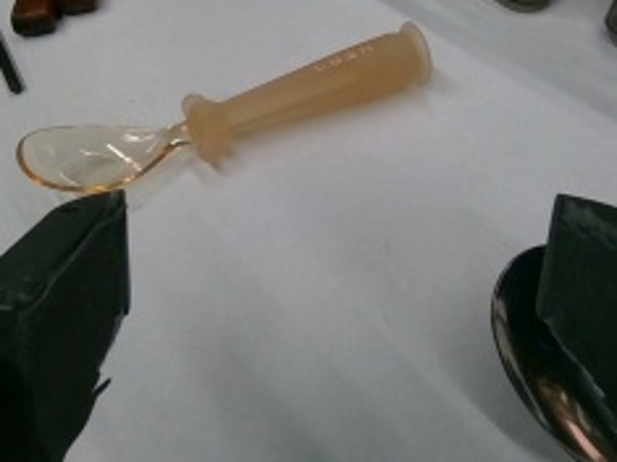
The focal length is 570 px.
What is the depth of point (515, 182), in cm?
16.2
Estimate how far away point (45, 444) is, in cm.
6.6
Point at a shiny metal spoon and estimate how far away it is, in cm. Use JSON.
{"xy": [550, 381], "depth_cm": 11.1}
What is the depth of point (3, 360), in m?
0.063
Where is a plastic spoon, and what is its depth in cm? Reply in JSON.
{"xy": [90, 158], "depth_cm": 18.3}
